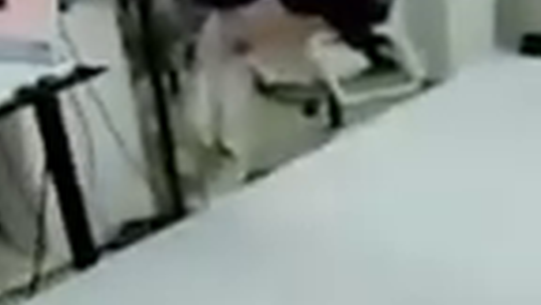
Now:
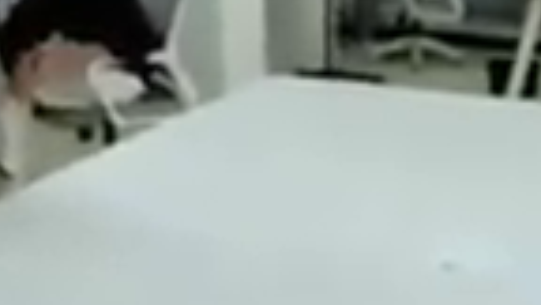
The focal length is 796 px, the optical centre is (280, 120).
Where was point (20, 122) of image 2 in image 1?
[242, 100]
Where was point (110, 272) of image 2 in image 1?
[310, 304]
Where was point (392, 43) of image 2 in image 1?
out of view
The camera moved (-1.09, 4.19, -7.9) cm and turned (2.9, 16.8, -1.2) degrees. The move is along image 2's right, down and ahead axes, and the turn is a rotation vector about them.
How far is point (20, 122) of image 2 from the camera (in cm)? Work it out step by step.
In image 1: (242, 100)
Lens distortion: too large to triangulate
Depth ≈ 255.6 cm
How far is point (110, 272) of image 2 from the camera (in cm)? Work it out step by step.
In image 1: (310, 304)
Lens distortion: small
With the camera's turn undone = (310, 304) rotated by (-2.9, -16.8, 1.2) degrees = (66, 352)
Shift in y = 352 − 272 = 80 px
Pixels from centre = 352 − 120 = 232 px
Depth = (focal length × move down − pixels from centre × move ahead) / shift = (796 × 4.19 − 232 × (-7.9)) / 80 = (3335.24 − (-1832.8)) / 80 = 5168.04 / 80 = 64.6 cm
